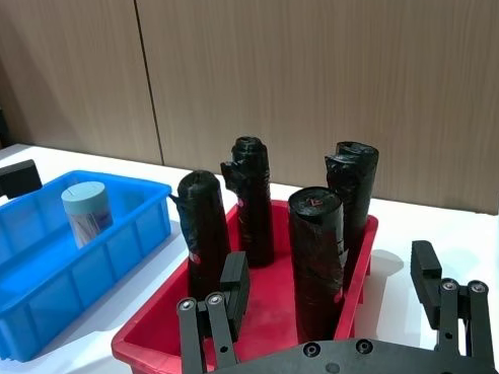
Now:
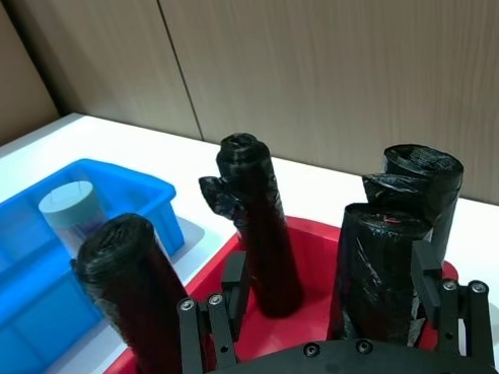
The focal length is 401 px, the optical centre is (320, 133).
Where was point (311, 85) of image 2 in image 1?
[268, 119]
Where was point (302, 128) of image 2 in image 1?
hidden
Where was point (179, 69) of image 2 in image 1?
[151, 104]
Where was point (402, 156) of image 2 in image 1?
[347, 146]
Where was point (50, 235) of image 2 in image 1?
[43, 233]
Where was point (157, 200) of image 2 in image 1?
[159, 194]
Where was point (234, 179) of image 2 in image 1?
[244, 163]
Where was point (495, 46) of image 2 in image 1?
[392, 95]
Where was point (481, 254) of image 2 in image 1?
[387, 228]
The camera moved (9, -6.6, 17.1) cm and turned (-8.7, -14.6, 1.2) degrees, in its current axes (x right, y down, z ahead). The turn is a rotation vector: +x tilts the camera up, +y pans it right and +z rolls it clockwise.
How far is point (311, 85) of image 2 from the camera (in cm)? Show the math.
Same point in image 1: (268, 119)
Lens distortion: small
With the camera's turn undone = (268, 119) rotated by (8.7, 14.6, -1.2) degrees = (370, 57)
Parallax in x = 370 - 311 = 59 px
Pixels from centre = 370 - 320 = 50 px
Depth = (focal length * move right - pixels from centre * move ahead) / parallax = (401 * 9 - 50 * 17.1) / 59 = (3609 - 855) / 59 = 2754 / 59 = 46.7 cm
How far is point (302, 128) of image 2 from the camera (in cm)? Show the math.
Same point in image 1: hidden, so can't triangulate
Depth by eye ≈ 51.7 cm
